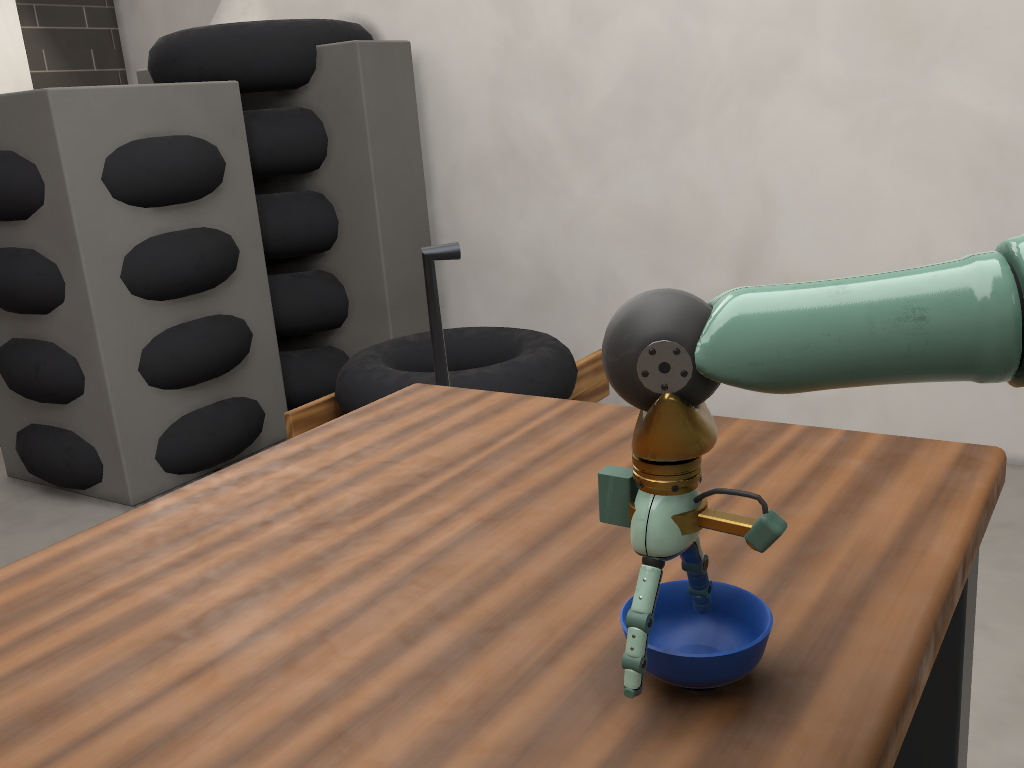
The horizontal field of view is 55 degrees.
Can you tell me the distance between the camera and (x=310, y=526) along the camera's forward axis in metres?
0.856

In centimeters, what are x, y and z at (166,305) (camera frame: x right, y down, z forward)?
(-112.7, -25.6, 320.1)

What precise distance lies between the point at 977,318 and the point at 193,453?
3.106m

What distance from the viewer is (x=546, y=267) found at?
3.629 metres

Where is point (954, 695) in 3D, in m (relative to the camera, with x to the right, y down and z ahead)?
(0.409, 0.288, 0.907)

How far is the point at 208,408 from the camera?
336.0 cm

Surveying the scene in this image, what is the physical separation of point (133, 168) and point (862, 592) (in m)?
2.837

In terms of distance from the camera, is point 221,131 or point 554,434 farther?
point 221,131

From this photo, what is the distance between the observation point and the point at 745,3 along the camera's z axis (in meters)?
2.984

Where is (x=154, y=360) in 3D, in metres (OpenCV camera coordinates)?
(-1.147, -0.075, 3.151)

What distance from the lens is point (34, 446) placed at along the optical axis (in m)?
3.260

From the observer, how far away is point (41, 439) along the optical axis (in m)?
3.255

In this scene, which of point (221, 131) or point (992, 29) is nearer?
point (992, 29)

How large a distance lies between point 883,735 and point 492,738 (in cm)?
21.3

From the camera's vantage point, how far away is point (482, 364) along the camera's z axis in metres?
3.227

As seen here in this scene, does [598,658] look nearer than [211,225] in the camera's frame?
Yes

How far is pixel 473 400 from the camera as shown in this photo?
1179 mm

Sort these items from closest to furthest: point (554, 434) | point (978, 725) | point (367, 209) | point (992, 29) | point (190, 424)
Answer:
point (554, 434) → point (978, 725) → point (992, 29) → point (190, 424) → point (367, 209)

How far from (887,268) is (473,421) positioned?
7.375ft

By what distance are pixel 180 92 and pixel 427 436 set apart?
2533mm

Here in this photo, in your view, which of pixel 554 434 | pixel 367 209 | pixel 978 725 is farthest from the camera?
pixel 367 209

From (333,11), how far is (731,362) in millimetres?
3730

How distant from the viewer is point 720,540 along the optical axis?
0.766 meters
